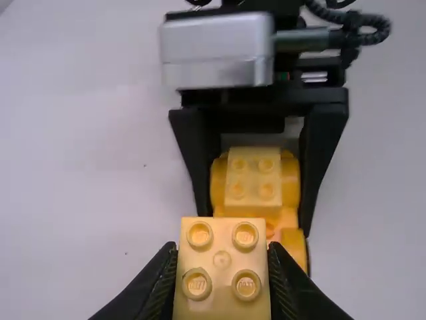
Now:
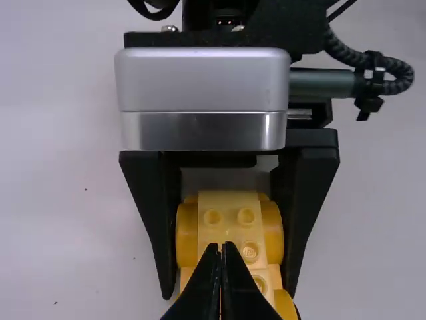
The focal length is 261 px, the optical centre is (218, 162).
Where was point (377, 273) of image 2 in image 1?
[413, 241]
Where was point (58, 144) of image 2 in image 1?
[122, 128]
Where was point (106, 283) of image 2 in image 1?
[165, 240]
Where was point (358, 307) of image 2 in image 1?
[392, 271]
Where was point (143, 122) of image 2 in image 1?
moved
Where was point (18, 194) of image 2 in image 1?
[94, 169]
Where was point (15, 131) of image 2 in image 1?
[88, 119]
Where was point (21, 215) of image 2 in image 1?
[97, 185]
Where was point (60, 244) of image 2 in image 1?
[128, 208]
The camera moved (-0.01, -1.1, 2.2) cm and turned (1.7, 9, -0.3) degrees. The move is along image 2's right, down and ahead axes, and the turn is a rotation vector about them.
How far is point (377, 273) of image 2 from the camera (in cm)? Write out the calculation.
Match in image 1: (413, 241)
Lens distortion: small
Without the rotation = (413, 241) rotated by (-1.7, -9, 0.3) degrees = (356, 242)
Shift in y = 242 − 273 = -31 px
Pixels from centre = 242 − 162 = 80 px
Depth = (focal length × move down − pixels from centre × move ahead) ÷ shift = (261 × (-1.1) − 80 × 2.2) ÷ (-31) = (-287.1 − 176) ÷ (-31) = -463.1 ÷ (-31) = 14.9 cm
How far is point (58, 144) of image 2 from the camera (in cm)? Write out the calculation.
Match in image 1: (122, 128)
Lens distortion: small
Without the rotation = (122, 128) rotated by (-1.7, -9, 0.3) degrees = (73, 133)
Shift in x = 73 − 58 = 15 px
Pixels from centre = 73 − 218 = -145 px
Depth = (focal length × move right − pixels from centre × move ahead) ÷ shift = (261 × (-0.01) − (-145) × 2.2) ÷ 15 = (-2.61 − (-319)) ÷ 15 = 316.39 ÷ 15 = 21.1 cm
